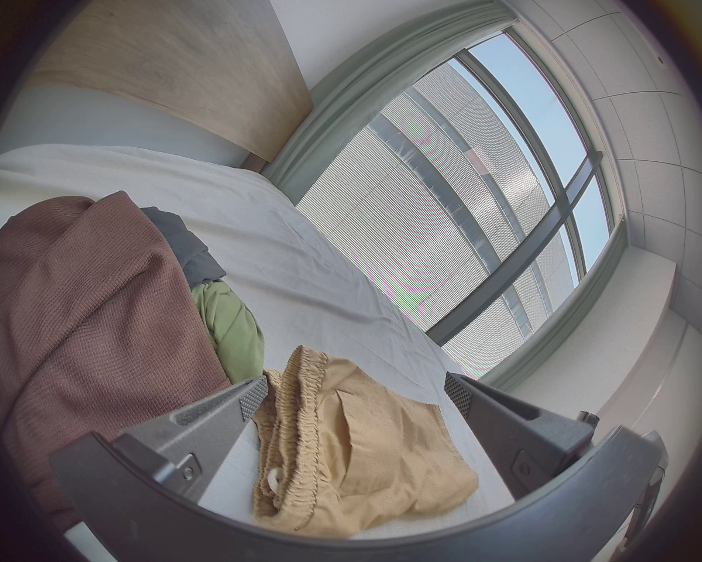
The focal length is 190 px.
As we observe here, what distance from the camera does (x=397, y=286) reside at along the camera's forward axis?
4.127 feet

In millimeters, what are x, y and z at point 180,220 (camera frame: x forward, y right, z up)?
(177, -205, 73)

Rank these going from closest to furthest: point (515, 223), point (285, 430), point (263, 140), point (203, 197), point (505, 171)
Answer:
point (285, 430) → point (203, 197) → point (263, 140) → point (505, 171) → point (515, 223)

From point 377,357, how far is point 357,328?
0.090 metres

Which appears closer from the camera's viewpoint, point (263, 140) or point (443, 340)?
point (263, 140)

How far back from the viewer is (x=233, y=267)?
28.7 centimetres

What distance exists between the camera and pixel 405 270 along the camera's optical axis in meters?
1.220

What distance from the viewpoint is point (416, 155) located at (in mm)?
994

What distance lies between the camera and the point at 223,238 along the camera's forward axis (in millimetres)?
314

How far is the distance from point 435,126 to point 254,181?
3.506 ft

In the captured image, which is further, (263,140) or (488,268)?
(488,268)

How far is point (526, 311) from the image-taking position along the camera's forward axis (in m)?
1.251

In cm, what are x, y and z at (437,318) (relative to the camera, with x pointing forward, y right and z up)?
(136.1, 65.5, -28.3)

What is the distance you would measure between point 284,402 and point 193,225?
1.036 ft

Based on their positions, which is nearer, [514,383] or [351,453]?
[351,453]

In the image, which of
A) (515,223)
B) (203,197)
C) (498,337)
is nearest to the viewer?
(203,197)

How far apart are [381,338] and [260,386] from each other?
510mm

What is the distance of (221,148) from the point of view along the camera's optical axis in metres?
0.555

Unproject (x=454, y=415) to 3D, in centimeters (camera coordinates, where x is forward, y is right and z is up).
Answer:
(53.3, 36.5, -47.2)

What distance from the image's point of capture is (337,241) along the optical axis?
1.146 meters

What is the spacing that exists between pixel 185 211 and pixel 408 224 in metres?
1.091

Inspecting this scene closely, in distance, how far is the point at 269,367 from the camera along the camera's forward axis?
0.720 feet

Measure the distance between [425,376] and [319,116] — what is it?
125.8 cm
